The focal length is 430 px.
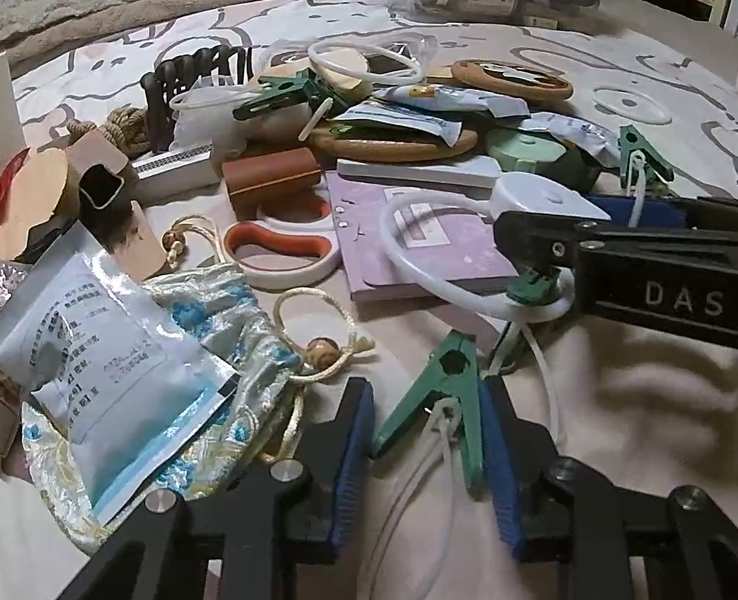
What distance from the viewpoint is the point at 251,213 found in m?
0.20

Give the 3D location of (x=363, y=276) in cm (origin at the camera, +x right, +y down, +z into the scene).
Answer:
(-0.2, -0.8, 15.2)

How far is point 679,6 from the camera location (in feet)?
2.55

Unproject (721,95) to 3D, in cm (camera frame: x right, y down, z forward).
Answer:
(44.2, -26.1, 35.3)

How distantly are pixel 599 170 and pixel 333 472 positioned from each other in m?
0.20

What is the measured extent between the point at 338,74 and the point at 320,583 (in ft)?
0.85

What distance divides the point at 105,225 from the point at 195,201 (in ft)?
0.18

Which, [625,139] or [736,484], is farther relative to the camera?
[625,139]

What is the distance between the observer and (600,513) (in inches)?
2.40

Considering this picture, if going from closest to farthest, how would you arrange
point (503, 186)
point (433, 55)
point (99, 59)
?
1. point (503, 186)
2. point (433, 55)
3. point (99, 59)

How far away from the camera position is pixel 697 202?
14.1cm

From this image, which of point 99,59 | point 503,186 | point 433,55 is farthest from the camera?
point 99,59

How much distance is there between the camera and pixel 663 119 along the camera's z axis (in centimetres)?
27.9

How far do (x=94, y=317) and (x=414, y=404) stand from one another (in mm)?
109

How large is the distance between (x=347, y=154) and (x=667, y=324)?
164mm

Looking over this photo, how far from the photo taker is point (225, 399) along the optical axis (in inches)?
4.94

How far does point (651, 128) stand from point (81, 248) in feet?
1.26

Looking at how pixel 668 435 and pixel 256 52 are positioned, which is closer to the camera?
pixel 668 435

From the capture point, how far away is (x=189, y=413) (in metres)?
0.12

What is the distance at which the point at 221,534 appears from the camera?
0.07m

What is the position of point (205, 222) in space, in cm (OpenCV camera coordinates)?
(-8.2, -3.7, 19.8)

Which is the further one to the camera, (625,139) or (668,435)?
(625,139)

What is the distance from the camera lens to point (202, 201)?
212 millimetres
